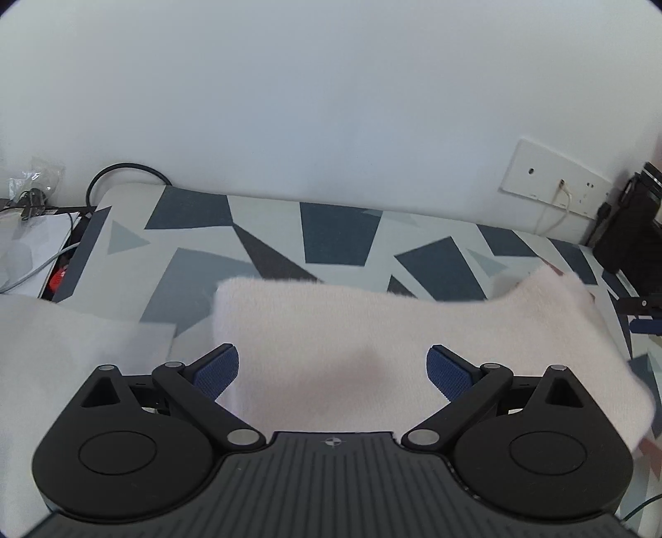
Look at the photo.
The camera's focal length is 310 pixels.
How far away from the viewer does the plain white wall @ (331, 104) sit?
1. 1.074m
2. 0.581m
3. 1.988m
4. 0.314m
4.
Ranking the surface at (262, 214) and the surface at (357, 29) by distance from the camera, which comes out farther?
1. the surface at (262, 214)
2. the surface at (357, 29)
1.
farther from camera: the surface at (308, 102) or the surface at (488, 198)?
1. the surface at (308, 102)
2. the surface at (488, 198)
2.
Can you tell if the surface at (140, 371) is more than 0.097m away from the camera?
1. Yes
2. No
1.
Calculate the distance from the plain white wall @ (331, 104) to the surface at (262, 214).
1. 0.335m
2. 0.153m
2.
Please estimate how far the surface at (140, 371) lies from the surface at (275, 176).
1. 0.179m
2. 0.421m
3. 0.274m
3.
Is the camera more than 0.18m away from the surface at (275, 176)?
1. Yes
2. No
1.
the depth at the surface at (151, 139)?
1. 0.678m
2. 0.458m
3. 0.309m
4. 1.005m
3.
